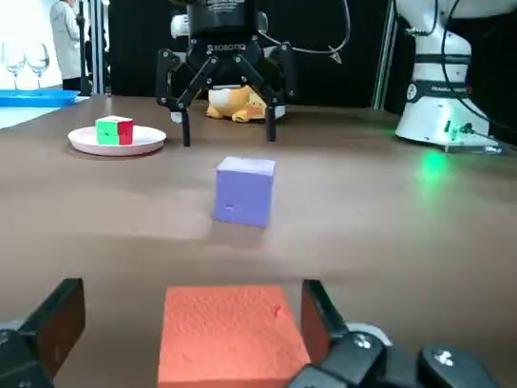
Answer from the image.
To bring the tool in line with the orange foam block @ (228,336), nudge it right.
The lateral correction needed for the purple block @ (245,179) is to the right.
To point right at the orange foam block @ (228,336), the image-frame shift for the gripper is down.
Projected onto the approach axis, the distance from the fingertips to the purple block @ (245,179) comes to ten inches.
